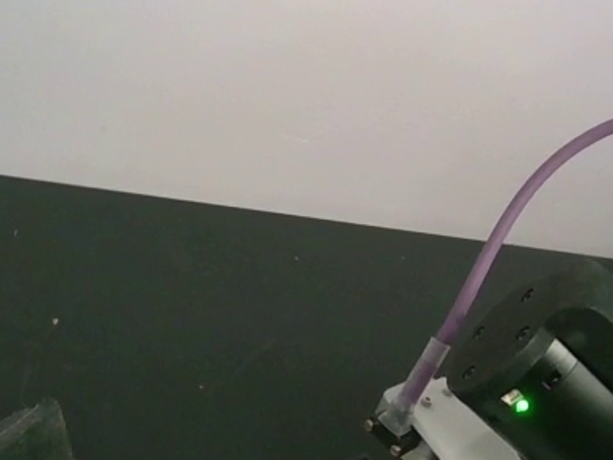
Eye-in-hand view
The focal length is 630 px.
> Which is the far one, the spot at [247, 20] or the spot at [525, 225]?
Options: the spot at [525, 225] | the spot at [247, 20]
the spot at [525, 225]
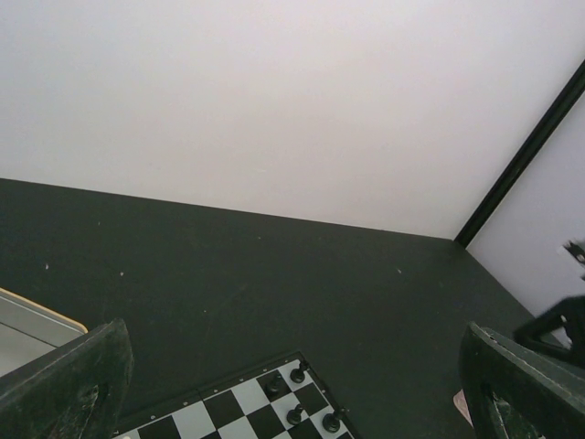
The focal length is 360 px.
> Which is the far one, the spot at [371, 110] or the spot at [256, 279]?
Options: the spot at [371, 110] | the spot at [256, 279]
the spot at [371, 110]
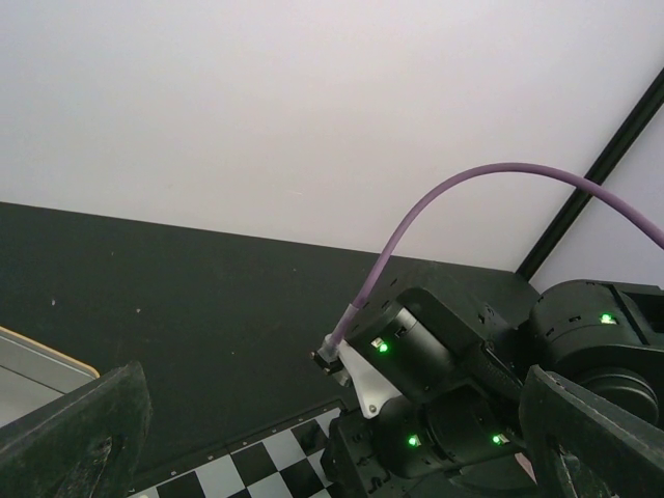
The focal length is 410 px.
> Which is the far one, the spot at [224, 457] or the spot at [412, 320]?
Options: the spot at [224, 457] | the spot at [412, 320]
the spot at [224, 457]
